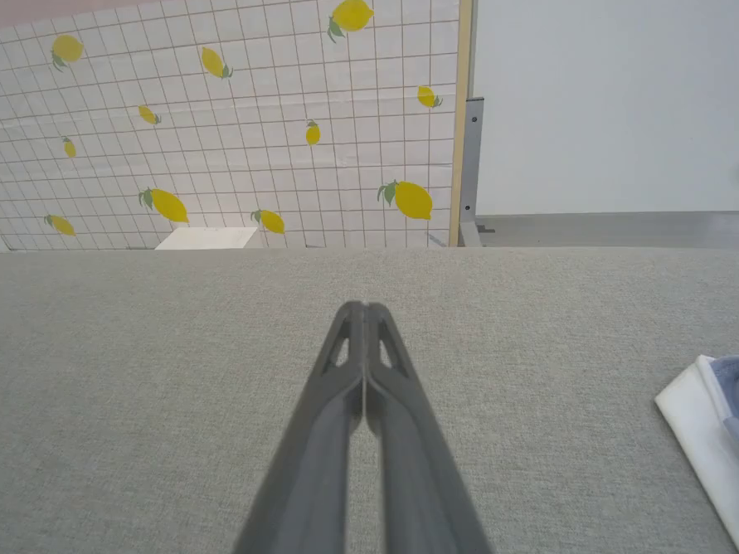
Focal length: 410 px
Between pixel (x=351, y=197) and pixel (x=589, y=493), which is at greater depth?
pixel (x=351, y=197)

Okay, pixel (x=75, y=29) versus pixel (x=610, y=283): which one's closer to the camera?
pixel (x=610, y=283)

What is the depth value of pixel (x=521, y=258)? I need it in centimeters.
39.8

